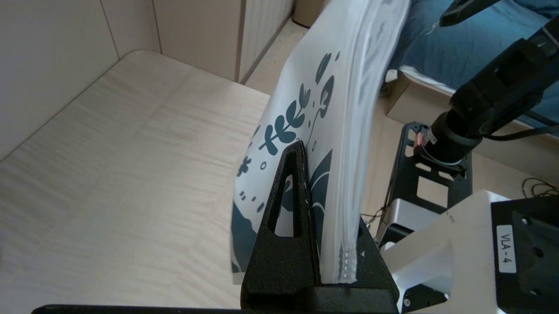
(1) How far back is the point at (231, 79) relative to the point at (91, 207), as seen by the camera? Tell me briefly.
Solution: By about 146mm.
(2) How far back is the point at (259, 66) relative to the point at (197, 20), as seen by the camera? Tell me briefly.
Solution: By about 1182mm.
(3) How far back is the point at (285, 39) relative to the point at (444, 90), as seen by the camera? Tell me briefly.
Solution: By about 488mm.
